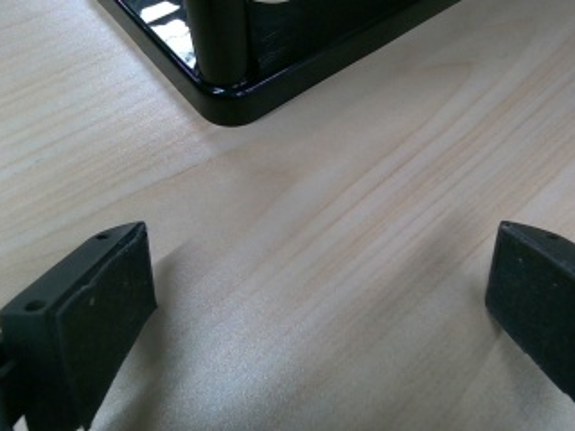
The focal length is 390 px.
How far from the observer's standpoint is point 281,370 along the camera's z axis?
93mm

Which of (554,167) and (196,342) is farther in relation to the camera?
(554,167)

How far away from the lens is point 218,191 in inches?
4.51

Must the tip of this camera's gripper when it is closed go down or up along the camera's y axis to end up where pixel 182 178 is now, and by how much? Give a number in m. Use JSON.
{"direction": "up", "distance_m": 0.019}

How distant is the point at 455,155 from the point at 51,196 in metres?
0.12

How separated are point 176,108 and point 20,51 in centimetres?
6.6

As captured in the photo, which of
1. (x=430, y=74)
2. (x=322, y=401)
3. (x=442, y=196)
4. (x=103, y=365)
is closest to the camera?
(x=103, y=365)

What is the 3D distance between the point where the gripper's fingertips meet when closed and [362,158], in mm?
30

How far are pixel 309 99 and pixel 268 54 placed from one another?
20 millimetres

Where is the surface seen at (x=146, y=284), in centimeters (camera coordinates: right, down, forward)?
(-3.1, 1.5, 8.4)

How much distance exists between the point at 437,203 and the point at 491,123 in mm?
39

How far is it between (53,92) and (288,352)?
116mm

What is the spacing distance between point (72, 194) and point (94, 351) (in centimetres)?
6.4

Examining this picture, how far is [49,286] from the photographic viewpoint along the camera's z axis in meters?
0.06

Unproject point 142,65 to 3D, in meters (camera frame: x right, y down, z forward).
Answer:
(-0.051, -0.053, 0.137)

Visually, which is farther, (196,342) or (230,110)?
(230,110)

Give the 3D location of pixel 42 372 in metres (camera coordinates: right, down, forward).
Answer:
(-0.036, 0.023, 0.057)

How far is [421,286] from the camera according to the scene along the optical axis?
0.337ft

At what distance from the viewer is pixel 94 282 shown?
6.5cm

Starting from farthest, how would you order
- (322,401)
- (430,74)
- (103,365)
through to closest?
(430,74), (322,401), (103,365)

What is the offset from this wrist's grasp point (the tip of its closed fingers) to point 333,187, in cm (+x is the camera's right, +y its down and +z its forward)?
(0.5, -1.6, 0.2)

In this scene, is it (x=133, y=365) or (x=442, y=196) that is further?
(x=442, y=196)

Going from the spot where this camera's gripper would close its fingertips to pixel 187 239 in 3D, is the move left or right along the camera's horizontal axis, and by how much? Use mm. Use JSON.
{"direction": "left", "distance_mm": 36}

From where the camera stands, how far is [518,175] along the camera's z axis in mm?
119

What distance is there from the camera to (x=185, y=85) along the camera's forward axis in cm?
12.4

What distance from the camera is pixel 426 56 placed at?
0.468 ft

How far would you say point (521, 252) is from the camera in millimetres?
77
